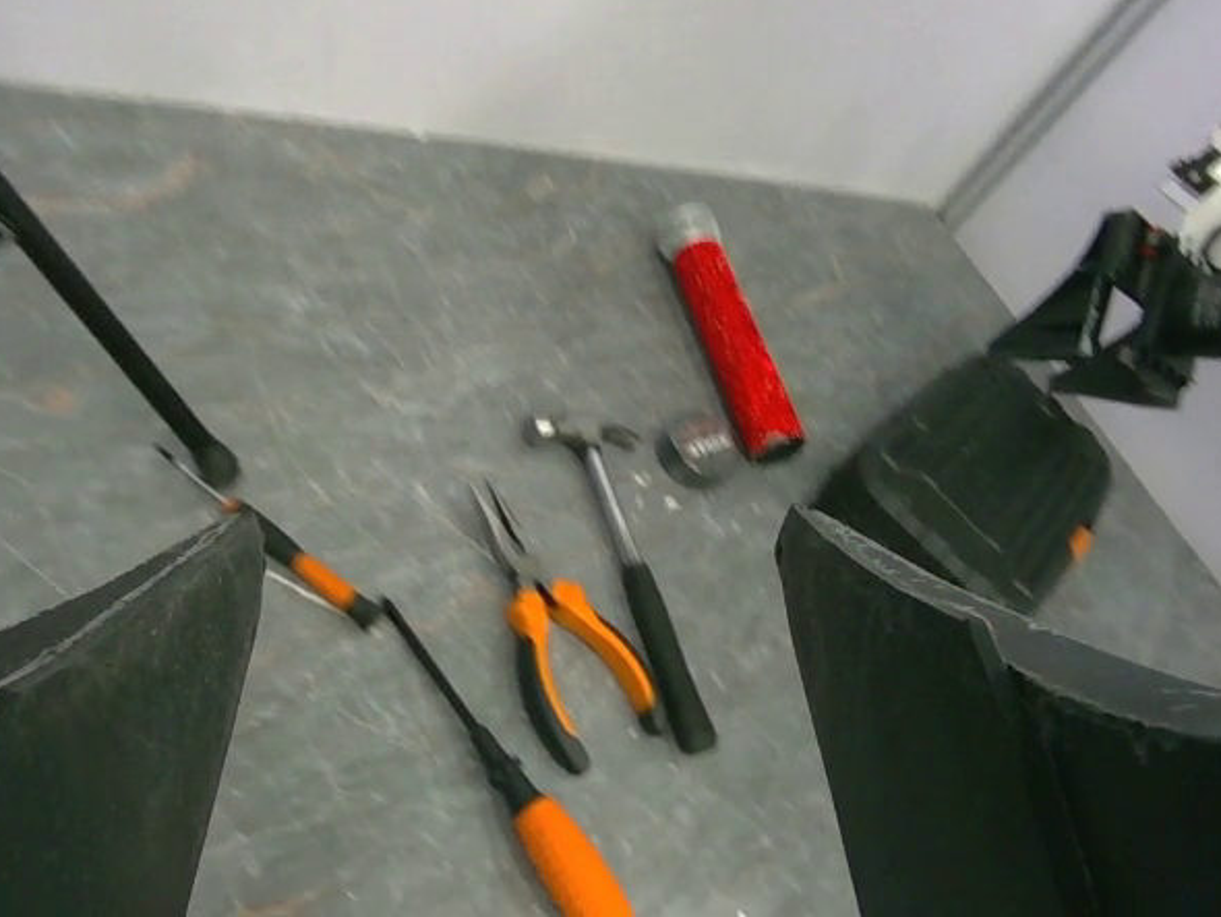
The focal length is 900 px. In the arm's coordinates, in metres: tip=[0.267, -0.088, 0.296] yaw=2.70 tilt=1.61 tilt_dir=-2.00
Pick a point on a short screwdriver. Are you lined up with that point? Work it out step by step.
Short screwdriver: at (315, 574)
Spot straight below the gripper: below the image
Error right in the image ≈ -0.015 m
Error up in the image ≈ 0.152 m
Image right, in the arm's axes = (cos(yaw), sin(yaw)) = (cos(2.70), sin(2.70)) = (-0.904, 0.427)
Image up, in the arm's axes = (-sin(yaw), cos(yaw)) = (-0.427, -0.904)
Move = error right × image right + error up × image up = -0.015 × (-0.904, 0.427) + 0.152 × (-0.427, -0.904) = (-0.051, -0.144) m
New position = tip + move = (0.267, -0.088) + (-0.051, -0.144) = (0.216, -0.232) m
Distance to move = √((-0.051)² + (-0.144)²) = 0.153 m
Lined up (within 0.02 m)? 0.153 ≥ 0.02, so no
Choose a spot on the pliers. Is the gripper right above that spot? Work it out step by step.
Pliers: at (553, 601)
Spot straight below the gripper: below the image
Error right in the image ≈ 0.107 m
Error up in the image ≈ 0.160 m
Image right, in the arm's axes = (cos(yaw), sin(yaw)) = (cos(2.70), sin(2.70)) = (-0.904, 0.427)
Image up, in the arm's axes = (-sin(yaw), cos(yaw)) = (-0.427, -0.904)
Move = error right × image right + error up × image up = 0.107 × (-0.904, 0.427) + 0.160 × (-0.427, -0.904) = (-0.165, -0.099) m
New position = tip + move = (0.267, -0.088) + (-0.165, -0.099) = (0.102, -0.187) m
Distance to move = √((-0.165)² + (-0.099)²) = 0.192 m
Lined up (within 0.02 m)? 0.192 ≥ 0.02, so no
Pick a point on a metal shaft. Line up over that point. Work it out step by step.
Metal shaft: at (588, 452)
Spot straight below the gripper: below the image
Error right in the image ≈ 0.132 m
Error up in the image ≈ 0.269 m
Image right, in the arm's axes = (cos(yaw), sin(yaw)) = (cos(2.70), sin(2.70)) = (-0.904, 0.427)
Image up, in the arm's axes = (-sin(yaw), cos(yaw)) = (-0.427, -0.904)
Move = error right × image right + error up × image up = 0.132 × (-0.904, 0.427) + 0.269 × (-0.427, -0.904) = (-0.234, -0.187) m
New position = tip + move = (0.267, -0.088) + (-0.234, -0.187) = (0.033, -0.275) m
Distance to move = √((-0.234)² + (-0.187)²) = 0.300 m
Already lined up (within 0.02 m)? 0.300 ≥ 0.02, so no
